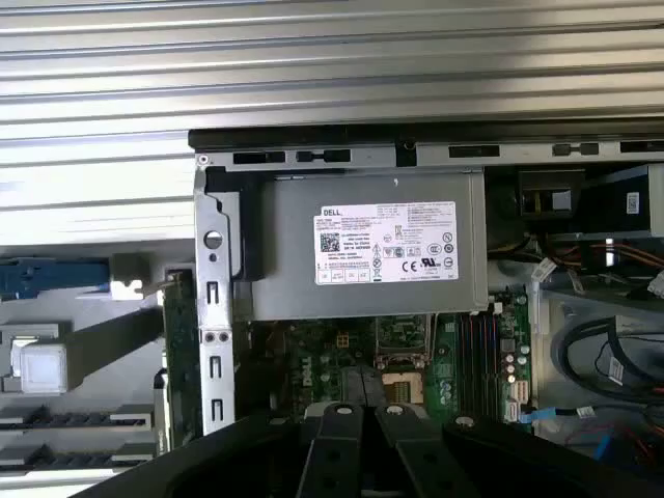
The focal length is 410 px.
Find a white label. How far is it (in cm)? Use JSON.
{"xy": [365, 243], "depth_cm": 22.3}
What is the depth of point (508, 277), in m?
0.378
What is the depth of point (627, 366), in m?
0.359
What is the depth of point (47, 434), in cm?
36.9
